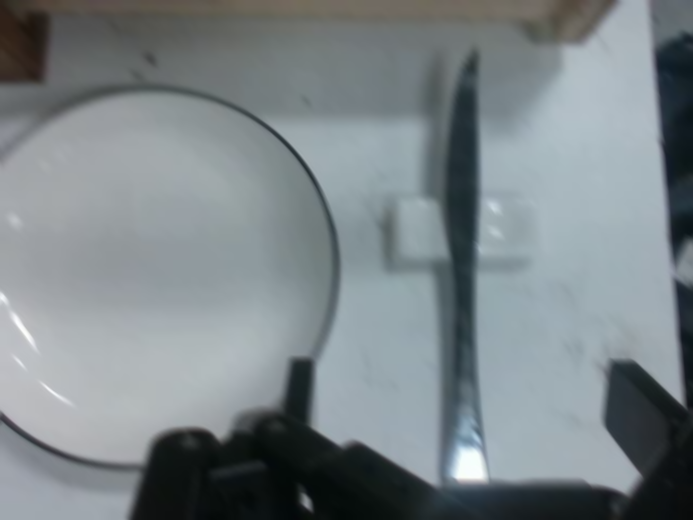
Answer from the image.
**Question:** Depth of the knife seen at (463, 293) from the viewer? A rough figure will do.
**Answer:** It's roughly 13 inches from the lens.

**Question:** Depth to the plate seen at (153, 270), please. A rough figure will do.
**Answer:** Approximately 13 inches.

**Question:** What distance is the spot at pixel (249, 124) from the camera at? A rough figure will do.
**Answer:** 13 inches.

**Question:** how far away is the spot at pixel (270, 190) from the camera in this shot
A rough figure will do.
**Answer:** Close to 13 inches.

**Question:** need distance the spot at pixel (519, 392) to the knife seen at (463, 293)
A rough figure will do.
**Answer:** About 2 inches.

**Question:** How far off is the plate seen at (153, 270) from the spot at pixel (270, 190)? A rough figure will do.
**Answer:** That's roughly 3 inches.

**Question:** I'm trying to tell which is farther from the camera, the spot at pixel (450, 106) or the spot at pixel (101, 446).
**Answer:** It would be the spot at pixel (450, 106).

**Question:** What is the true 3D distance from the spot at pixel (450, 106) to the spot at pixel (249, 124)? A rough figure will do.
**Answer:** About 4 inches apart.

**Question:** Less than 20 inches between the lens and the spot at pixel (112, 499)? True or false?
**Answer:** true

